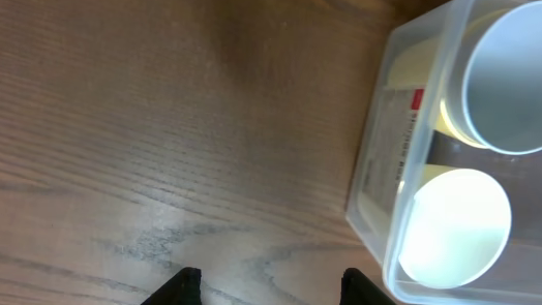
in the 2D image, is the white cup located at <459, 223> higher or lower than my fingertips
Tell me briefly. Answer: The white cup located at <459, 223> is higher in the 2D image.
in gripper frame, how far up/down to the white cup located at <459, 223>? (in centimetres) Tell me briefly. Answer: It's 4.8 centimeters down in the gripper's frame.
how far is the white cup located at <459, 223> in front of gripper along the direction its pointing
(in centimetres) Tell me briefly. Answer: 10.0 centimeters or so.
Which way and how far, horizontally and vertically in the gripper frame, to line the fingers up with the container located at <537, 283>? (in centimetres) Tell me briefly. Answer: Shift 28.2 centimeters to the right and 18.4 centimeters down.
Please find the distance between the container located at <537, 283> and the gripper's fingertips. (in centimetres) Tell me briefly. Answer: I estimate 38.5 centimeters.
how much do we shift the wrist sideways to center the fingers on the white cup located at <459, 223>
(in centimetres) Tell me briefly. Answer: Looks like 12.1 centimeters to the right.
